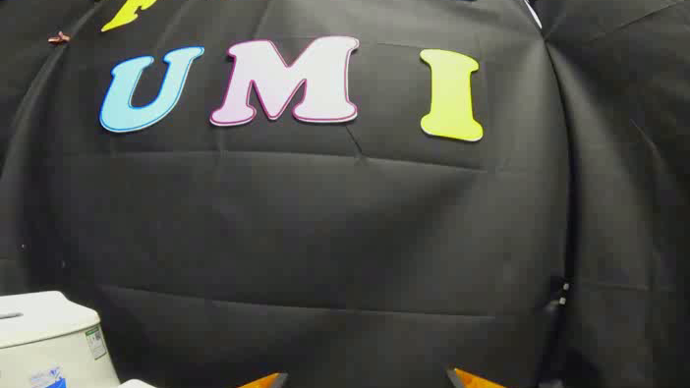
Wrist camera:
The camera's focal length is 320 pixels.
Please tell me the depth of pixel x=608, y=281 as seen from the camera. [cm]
52.7 cm
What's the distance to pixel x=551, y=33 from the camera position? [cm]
78.0 cm
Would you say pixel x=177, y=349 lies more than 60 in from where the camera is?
no
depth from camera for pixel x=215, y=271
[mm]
663 mm
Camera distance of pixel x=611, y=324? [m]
0.477 m
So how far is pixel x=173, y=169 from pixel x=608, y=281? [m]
1.079 m
